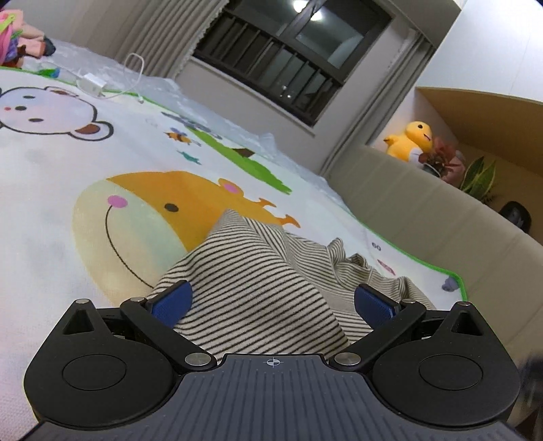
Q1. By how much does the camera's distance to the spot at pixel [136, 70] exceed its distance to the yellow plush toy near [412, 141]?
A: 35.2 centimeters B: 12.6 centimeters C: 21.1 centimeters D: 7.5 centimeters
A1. A

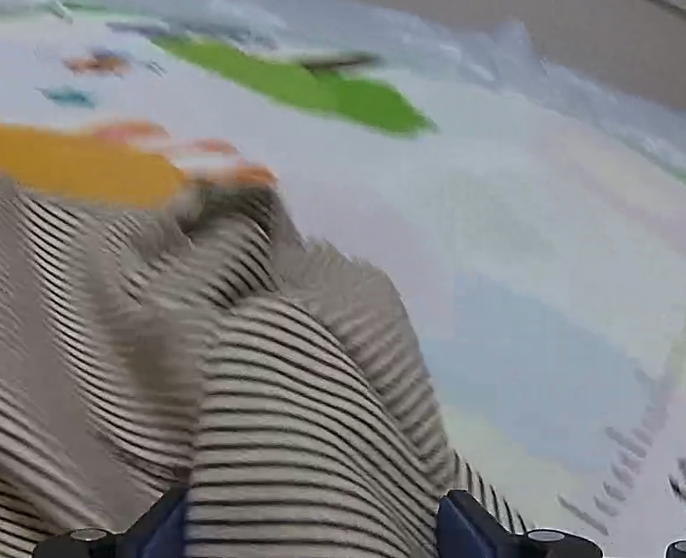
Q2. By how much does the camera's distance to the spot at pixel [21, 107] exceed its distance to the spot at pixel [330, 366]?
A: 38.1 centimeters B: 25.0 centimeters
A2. B

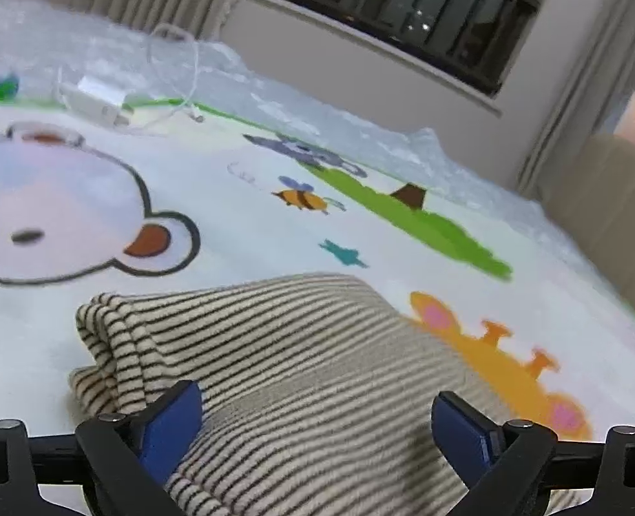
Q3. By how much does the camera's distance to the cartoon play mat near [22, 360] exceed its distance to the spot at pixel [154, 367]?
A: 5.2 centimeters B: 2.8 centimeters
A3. B

